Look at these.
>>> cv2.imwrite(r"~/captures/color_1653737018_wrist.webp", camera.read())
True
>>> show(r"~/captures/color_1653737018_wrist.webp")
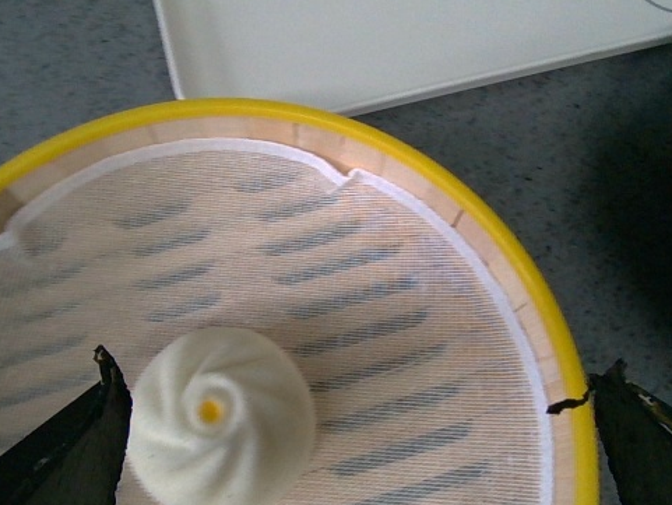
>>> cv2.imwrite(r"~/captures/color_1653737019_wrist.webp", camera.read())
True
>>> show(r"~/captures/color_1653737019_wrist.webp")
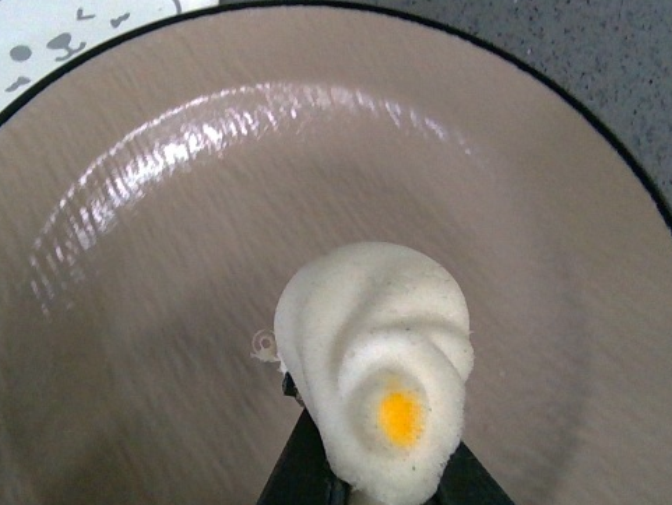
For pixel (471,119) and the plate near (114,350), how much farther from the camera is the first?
3.2 cm.
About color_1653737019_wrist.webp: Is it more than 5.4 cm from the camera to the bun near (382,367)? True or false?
True.
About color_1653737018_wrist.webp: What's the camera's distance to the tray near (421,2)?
30.8 cm.
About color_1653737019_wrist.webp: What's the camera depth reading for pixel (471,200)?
18.6 cm.
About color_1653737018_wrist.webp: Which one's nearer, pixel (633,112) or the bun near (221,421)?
The bun near (221,421).
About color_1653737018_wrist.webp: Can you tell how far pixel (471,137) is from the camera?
26.8 cm.
